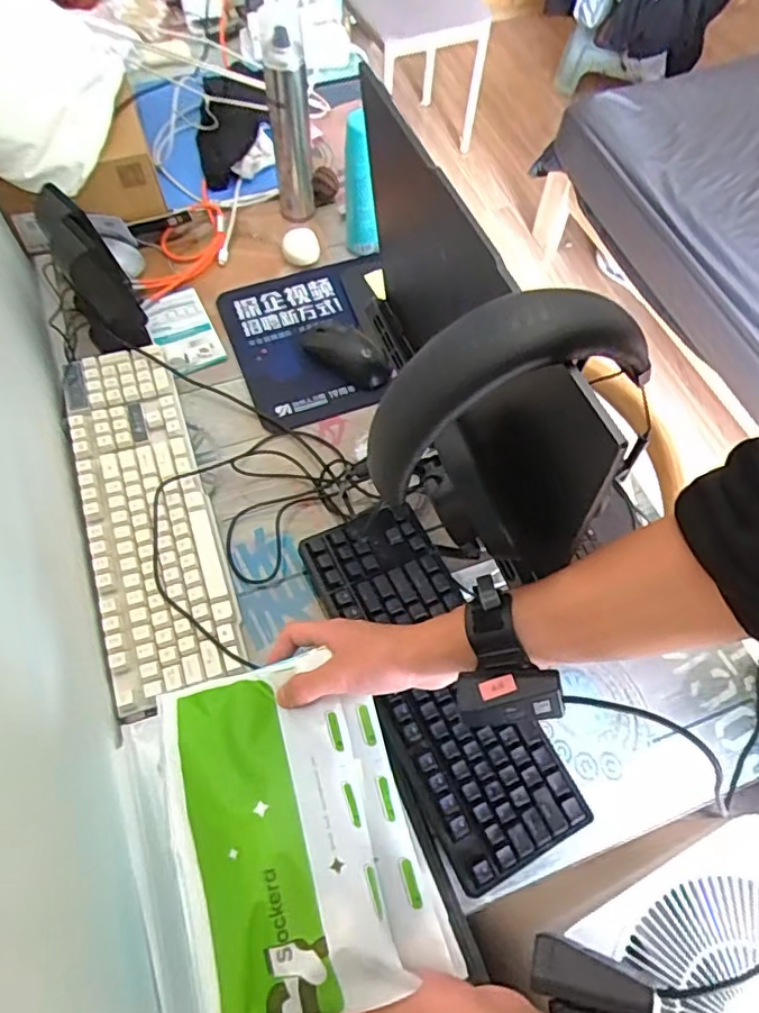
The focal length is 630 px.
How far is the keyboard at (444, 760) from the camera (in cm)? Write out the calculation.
Endpoints: (347, 521), (534, 861)
True span ≈ 37.5 cm
Apparent span = √((534 − 347)² + (861 − 521)²) = 388 px
Depth = focal length × true span ÷ apparent span = 630 × 37.5 ÷ 388 = 60.9 cm
